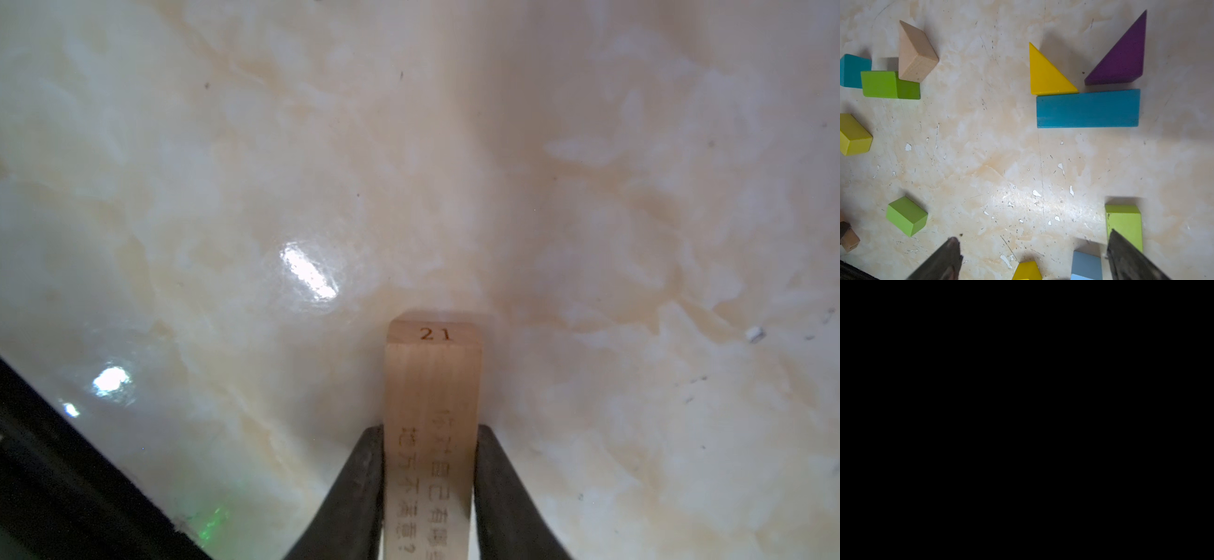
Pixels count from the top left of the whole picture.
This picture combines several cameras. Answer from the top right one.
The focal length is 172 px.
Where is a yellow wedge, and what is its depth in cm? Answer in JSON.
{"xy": [1047, 74], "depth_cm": 14.9}
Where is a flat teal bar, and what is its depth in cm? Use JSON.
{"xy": [1087, 109], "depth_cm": 15.6}
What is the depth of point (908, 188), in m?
0.266
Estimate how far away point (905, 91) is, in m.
0.210
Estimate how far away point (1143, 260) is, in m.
0.073
